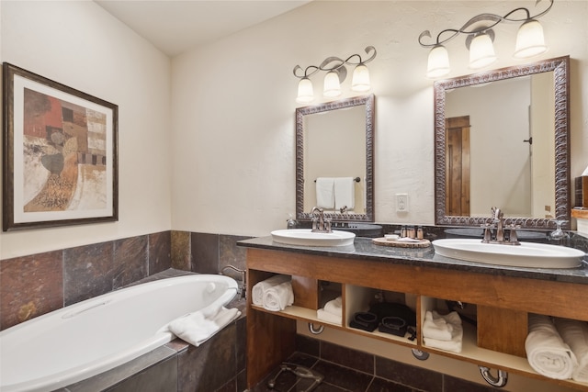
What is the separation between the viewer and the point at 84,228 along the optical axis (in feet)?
6.30

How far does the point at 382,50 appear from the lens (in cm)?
174

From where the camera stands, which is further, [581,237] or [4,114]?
[4,114]

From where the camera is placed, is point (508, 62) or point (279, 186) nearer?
point (508, 62)

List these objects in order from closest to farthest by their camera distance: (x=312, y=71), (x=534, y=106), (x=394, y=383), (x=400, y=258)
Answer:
(x=400, y=258) → (x=534, y=106) → (x=394, y=383) → (x=312, y=71)

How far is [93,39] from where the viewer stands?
1985 mm

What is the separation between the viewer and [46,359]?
4.66 feet

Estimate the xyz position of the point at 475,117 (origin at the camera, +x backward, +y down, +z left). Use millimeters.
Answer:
(-1498, -430, -988)

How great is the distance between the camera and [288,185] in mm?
2061

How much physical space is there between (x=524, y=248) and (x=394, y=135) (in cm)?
88

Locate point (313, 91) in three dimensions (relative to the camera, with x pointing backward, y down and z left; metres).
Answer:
(-1.97, -0.75, -0.14)

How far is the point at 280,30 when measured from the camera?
2104 mm

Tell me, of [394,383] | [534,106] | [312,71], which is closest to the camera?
[534,106]

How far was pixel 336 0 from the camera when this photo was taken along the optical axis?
188 cm

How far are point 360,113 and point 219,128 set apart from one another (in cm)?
124

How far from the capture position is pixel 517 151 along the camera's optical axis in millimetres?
1416

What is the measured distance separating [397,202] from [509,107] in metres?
0.74

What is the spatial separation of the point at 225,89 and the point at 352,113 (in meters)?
1.17

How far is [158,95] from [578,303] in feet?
9.92

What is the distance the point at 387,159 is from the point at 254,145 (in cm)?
104

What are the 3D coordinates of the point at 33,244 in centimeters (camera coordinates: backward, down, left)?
(-163, 29, 155)

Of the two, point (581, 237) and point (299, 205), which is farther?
point (299, 205)

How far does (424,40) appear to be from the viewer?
1614mm
